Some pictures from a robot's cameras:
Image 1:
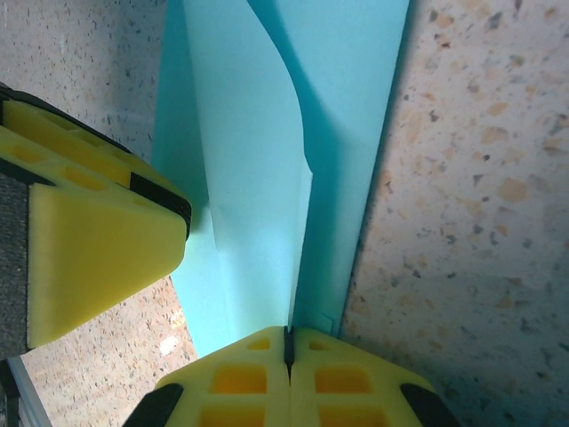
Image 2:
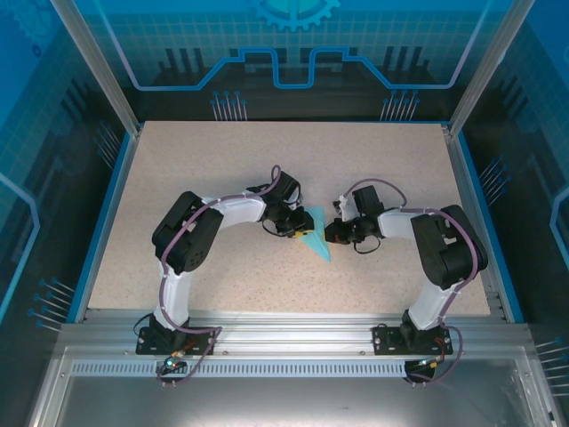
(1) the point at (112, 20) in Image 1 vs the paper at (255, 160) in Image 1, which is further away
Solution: The point at (112, 20) in Image 1, it's more distant.
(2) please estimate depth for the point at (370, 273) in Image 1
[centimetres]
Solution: Around 8.1 centimeters.
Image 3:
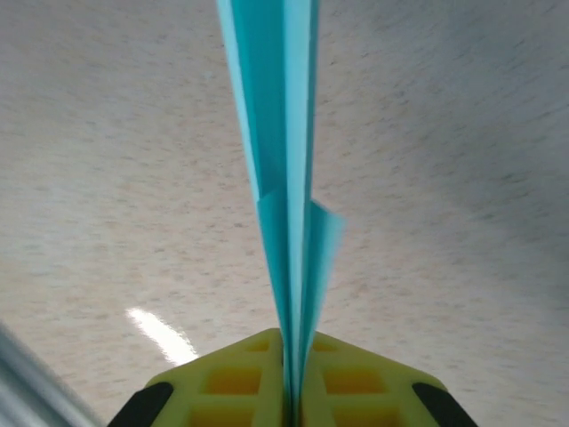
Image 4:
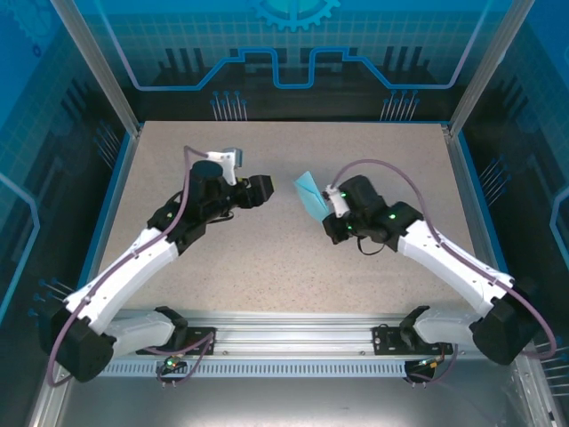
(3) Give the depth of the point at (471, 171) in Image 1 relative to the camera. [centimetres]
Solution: 6.5 centimeters from the camera.
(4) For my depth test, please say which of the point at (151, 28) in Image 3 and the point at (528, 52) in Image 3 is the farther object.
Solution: Farther: the point at (151, 28) in Image 3
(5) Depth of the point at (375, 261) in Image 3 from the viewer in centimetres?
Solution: Somewhere near 25.3 centimeters.
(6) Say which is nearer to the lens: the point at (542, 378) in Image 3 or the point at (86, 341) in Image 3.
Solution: the point at (542, 378) in Image 3
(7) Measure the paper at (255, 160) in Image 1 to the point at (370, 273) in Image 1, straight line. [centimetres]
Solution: Somewhere around 4.5 centimeters.
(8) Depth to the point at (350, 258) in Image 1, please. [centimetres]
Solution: That's 8.2 centimeters.
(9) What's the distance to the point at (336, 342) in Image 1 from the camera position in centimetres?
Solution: 7.9 centimeters or so.
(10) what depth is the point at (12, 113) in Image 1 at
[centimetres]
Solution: Its depth is about 9.9 centimeters.
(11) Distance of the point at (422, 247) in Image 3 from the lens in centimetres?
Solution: That's 24.9 centimeters.
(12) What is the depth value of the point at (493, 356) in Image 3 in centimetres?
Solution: Its depth is about 23.0 centimeters.
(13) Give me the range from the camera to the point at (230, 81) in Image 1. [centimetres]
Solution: Maybe 10.4 centimeters.
